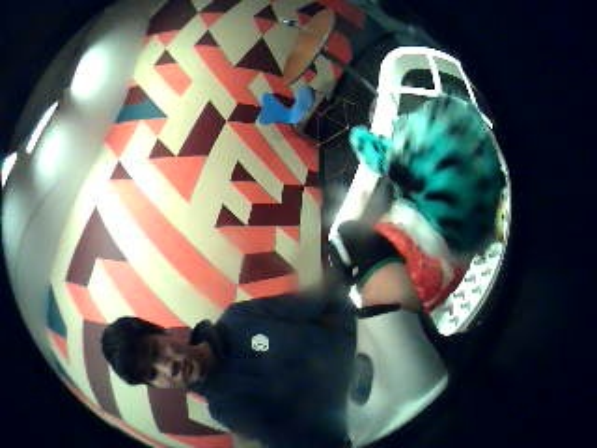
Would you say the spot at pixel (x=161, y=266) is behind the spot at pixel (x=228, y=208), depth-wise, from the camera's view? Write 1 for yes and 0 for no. 0
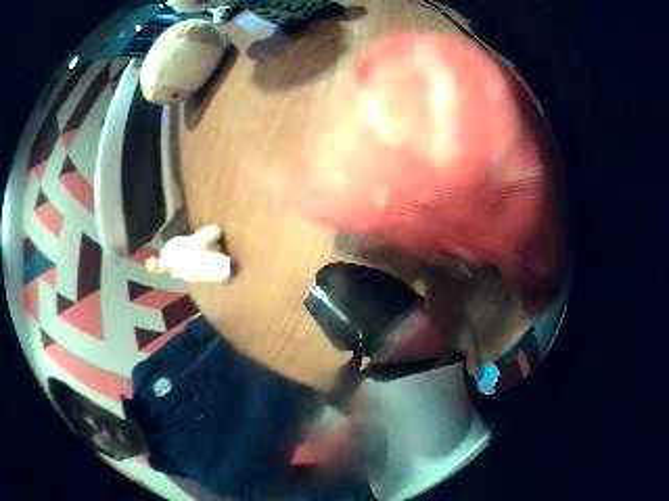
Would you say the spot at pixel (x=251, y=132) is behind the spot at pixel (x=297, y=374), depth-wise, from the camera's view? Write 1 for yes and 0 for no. 0
